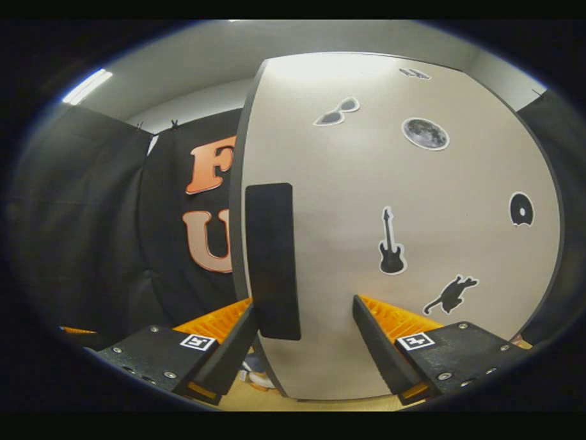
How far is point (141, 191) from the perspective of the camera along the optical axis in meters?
0.66

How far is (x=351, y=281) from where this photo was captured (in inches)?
5.60

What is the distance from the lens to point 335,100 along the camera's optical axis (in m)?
0.16

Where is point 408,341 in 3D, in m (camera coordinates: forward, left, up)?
(0.060, -0.047, -0.057)

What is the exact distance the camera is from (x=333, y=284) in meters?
0.14

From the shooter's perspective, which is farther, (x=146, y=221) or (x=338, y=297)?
(x=146, y=221)

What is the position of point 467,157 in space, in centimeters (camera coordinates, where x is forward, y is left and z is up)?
(12.9, -16.0, 6.7)

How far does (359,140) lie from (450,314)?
190 millimetres

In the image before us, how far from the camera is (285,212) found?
0.423ft

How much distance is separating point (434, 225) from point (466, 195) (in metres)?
0.05

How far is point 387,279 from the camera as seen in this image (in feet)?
0.46

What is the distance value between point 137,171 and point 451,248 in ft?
3.27

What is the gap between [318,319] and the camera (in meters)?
0.14

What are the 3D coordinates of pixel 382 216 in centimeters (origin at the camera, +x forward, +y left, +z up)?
(14.4, -6.8, 0.3)

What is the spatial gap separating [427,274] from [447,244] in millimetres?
33

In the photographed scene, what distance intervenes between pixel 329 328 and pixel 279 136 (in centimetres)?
18.5

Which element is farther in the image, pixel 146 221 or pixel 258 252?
pixel 146 221

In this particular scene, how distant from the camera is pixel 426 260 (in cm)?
13.5

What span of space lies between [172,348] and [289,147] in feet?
0.56

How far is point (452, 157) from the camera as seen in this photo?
0.13 meters
